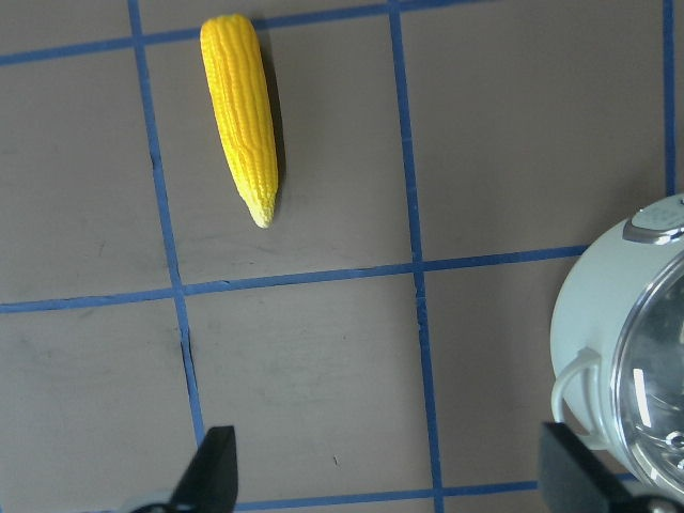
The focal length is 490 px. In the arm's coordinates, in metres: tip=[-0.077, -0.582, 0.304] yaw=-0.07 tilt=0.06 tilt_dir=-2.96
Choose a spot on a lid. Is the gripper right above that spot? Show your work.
Lid: pixel (658, 419)
Going straight down, the gripper lands at: (376, 279)
Gap right in the image: about 0.194 m
Gap up in the image: about -0.078 m
Image right, in the arm's axes = (cos(yaw), sin(yaw)) = (cos(-0.07), sin(-0.07)) = (0.998, -0.070)
Image up, in the arm's axes = (-sin(yaw), cos(yaw)) = (0.070, 0.998)
Move = gap right * image right + gap up * image up = 0.194 * (0.998, -0.070) + (-0.078) * (0.070, 0.998) = (0.188, -0.091) m
Goal = tip + move = (-0.077, -0.582) + (0.188, -0.091) = (0.111, -0.673) m
Distance to move = sqrt(0.188^2 + (-0.091)^2) = 0.209 m
Lined up (within 0.02 m)? 0.209 >= 0.02, so no
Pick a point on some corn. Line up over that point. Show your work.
Corn: pixel (236, 79)
Going straight down, the gripper lands at: (376, 279)
Gap right in the image: about -0.114 m
Gap up in the image: about 0.174 m
Image right, in the arm's axes = (cos(yaw), sin(yaw)) = (cos(-0.07), sin(-0.07)) = (0.998, -0.070)
Image up, in the arm's axes = (-sin(yaw), cos(yaw)) = (0.070, 0.998)
Move = gap right * image right + gap up * image up = -0.114 * (0.998, -0.070) + 0.174 * (0.070, 0.998) = (-0.102, 0.182) m
Goal = tip + move = (-0.077, -0.582) + (-0.102, 0.182) = (-0.179, -0.400) m
Distance to move = sqrt((-0.102)^2 + 0.182^2) = 0.209 m
Lined up already (within 0.02 m)? 0.209 >= 0.02, so no
